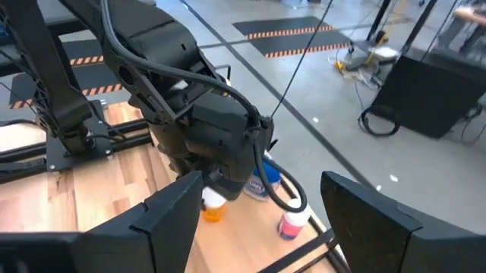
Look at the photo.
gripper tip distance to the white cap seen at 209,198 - 31 centimetres
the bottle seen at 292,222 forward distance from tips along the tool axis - 22 centimetres
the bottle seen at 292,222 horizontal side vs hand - right
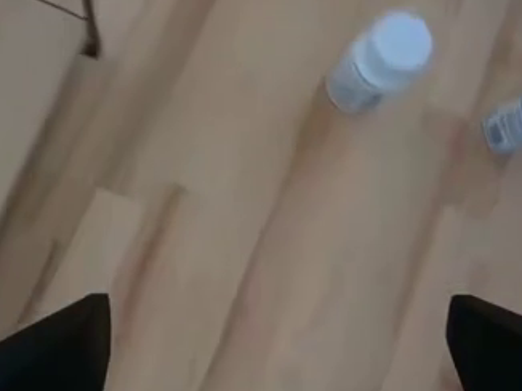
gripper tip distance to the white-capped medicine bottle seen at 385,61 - 30 centimetres
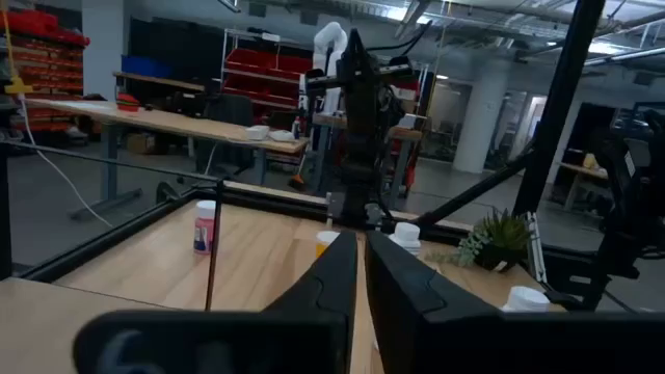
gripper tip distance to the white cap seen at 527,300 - 36 centimetres
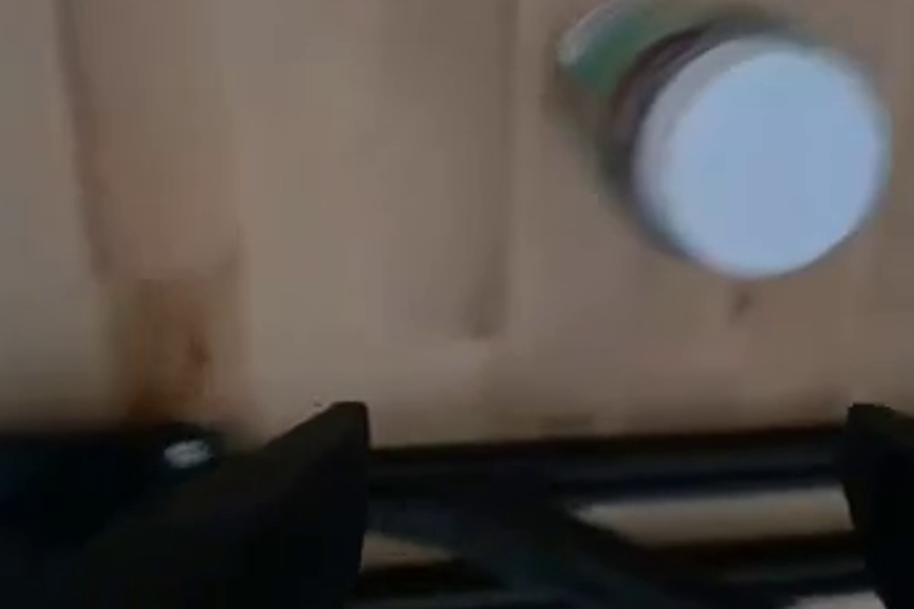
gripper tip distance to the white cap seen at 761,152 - 10 centimetres
